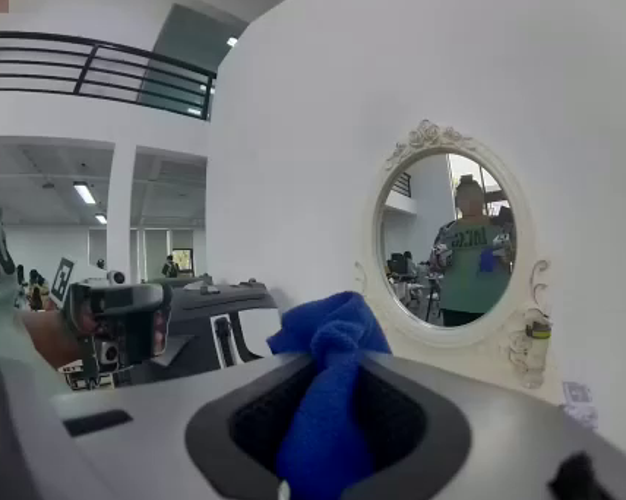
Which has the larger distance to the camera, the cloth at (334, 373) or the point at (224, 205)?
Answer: the point at (224, 205)
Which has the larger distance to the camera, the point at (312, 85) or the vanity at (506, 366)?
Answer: the point at (312, 85)
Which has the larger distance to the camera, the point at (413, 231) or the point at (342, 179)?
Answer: the point at (342, 179)
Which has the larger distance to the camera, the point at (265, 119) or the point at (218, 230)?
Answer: the point at (218, 230)
